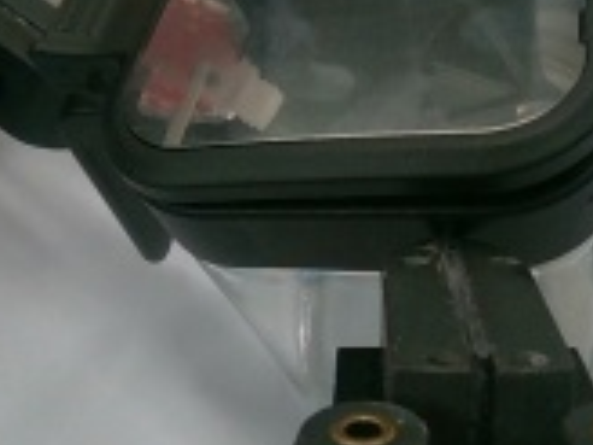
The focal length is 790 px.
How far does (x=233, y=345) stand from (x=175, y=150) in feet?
0.312

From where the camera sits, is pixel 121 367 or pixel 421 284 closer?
pixel 421 284

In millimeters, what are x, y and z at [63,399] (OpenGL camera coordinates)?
(-57, -44, -199)

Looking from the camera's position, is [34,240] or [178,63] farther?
[34,240]

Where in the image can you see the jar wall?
(345, 312)

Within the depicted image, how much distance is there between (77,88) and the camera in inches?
6.19

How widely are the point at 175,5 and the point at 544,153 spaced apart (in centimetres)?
6.6

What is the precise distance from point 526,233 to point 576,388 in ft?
0.087

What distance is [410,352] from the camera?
78 millimetres

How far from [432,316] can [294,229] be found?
0.025 meters

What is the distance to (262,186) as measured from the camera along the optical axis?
100 millimetres

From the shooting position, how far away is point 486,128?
96 millimetres

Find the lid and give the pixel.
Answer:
(381, 12)

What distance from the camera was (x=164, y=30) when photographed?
0.409 ft

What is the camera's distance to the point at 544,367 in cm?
7.3

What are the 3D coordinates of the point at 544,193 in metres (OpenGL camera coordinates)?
(0.031, 0.004, -0.094)

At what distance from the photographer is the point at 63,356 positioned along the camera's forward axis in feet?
0.680

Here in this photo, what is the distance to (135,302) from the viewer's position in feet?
0.689
